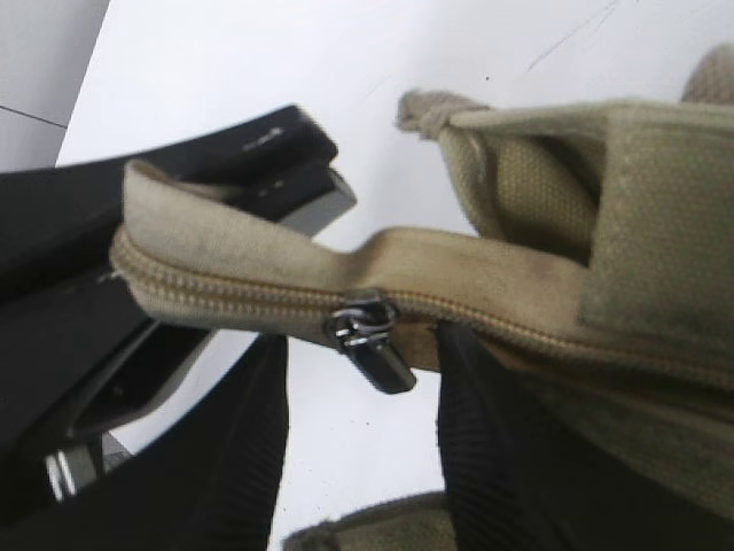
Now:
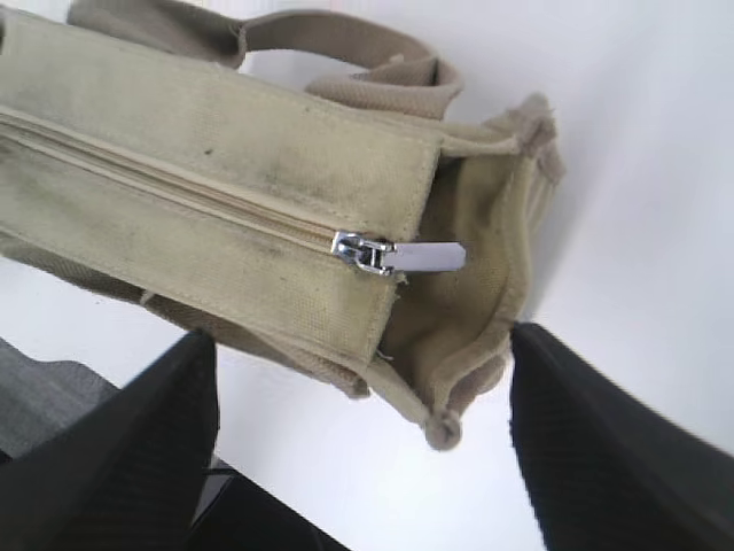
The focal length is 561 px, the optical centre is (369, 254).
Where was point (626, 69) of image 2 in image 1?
out of view
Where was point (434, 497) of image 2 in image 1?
out of view
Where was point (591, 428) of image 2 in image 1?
on the gripper
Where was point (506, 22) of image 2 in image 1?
out of view
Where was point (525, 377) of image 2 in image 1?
on the gripper
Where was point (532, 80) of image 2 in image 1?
out of view
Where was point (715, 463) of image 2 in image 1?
on the gripper
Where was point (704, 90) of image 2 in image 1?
out of view
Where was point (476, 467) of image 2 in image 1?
out of view
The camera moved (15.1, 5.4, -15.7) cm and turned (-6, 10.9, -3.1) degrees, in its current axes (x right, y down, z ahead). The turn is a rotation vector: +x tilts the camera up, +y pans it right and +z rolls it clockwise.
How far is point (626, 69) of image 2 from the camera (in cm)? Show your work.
Match in image 1: out of view, so can't triangulate
Depth by eye ≈ 32.6 cm
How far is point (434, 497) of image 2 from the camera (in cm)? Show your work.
Match in image 1: out of view, so can't triangulate
Depth by eye ≈ 37.2 cm
